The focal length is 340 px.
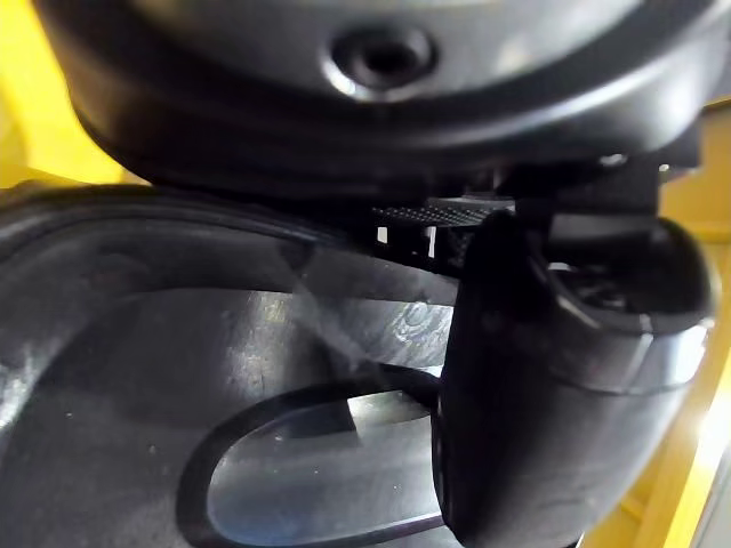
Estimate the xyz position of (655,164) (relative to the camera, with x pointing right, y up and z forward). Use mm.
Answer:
(42, 20, 52)

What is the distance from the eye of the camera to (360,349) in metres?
0.086

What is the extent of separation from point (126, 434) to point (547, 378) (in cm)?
8.4

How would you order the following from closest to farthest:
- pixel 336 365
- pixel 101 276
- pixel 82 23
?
pixel 82 23
pixel 101 276
pixel 336 365

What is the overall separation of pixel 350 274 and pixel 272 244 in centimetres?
1.8

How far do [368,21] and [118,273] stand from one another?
5.9cm

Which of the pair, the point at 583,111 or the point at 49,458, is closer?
the point at 583,111

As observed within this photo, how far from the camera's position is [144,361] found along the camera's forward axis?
0.070m

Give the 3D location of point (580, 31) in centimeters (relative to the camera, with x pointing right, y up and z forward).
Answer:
(2.3, 3.0, 3.8)

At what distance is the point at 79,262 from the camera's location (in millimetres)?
58

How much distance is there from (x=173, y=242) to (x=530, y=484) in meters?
0.078

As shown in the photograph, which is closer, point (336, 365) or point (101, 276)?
point (101, 276)

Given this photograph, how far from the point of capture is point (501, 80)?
43 mm

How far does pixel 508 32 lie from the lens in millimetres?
38

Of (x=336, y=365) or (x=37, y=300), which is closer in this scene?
(x=37, y=300)

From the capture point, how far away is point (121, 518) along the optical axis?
3.05 inches

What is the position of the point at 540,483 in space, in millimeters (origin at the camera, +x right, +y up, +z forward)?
(28, -33, 60)

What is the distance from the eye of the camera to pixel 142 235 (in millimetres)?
60

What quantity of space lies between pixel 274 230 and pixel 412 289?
0.116 feet

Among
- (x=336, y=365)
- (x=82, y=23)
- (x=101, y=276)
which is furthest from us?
(x=336, y=365)

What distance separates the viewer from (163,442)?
0.251 ft

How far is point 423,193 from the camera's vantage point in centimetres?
6.0

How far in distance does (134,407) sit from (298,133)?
0.066 meters
